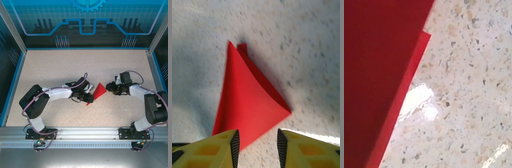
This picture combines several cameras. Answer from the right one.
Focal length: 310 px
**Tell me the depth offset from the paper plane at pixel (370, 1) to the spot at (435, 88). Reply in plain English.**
Roughly 2.4 centimetres farther from the camera.

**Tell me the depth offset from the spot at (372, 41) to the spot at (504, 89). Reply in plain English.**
Roughly 4.6 centimetres farther from the camera.

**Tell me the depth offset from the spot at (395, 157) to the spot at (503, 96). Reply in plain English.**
Roughly 3.0 centimetres farther from the camera.

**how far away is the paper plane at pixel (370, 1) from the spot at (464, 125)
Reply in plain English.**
roughly 7.0 centimetres

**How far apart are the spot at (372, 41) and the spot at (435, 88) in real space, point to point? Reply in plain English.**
That's roughly 3.6 centimetres.

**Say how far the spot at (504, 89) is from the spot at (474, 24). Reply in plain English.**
That's roughly 3.7 centimetres.

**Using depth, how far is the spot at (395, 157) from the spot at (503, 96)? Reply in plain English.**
I'd say 6.2 centimetres.

